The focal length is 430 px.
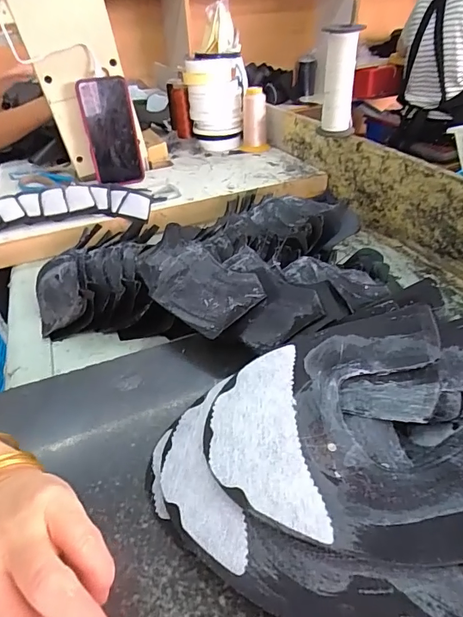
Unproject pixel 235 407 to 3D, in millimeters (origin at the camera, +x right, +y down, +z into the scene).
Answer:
(3, 66, 286)

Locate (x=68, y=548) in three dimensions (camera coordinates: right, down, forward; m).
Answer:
(-0.074, 0.109, 0.196)

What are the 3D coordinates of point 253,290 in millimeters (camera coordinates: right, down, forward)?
(19, -16, 376)

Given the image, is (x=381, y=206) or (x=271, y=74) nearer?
(x=381, y=206)

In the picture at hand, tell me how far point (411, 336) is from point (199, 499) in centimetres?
18.6

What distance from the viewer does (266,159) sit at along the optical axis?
32.29 inches

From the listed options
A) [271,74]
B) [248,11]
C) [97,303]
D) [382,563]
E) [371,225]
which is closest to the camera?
[382,563]

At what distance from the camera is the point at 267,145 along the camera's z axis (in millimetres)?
858

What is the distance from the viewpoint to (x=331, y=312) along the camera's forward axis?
0.347 m

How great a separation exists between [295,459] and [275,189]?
0.526 m

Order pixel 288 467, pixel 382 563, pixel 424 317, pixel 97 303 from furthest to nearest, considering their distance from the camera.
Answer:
pixel 97 303 → pixel 424 317 → pixel 288 467 → pixel 382 563

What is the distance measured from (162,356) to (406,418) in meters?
0.214

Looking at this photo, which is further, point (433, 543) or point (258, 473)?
point (258, 473)

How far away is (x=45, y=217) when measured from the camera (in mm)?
633

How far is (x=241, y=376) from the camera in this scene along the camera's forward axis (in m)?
0.304

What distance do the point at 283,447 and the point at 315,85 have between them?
87.59 inches

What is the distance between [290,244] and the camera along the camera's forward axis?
1.647 ft

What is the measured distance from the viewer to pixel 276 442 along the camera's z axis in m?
0.263

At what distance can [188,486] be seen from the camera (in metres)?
0.266

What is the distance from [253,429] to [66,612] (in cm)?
13.4

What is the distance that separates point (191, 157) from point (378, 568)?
795 millimetres

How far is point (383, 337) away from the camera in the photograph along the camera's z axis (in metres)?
0.319

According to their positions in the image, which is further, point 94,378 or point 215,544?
point 94,378
